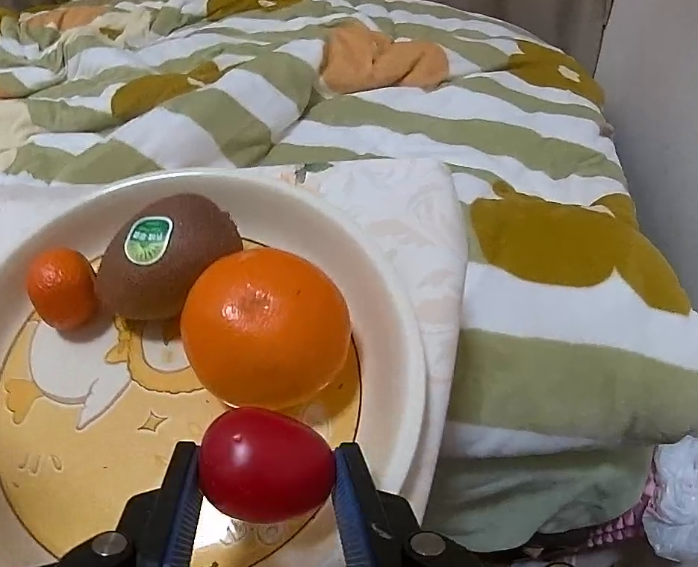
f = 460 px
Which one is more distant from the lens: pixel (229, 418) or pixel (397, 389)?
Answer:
Pixel (397, 389)
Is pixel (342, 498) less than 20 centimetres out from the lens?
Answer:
Yes
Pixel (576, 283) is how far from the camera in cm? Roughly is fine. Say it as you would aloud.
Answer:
Thirty-four centimetres
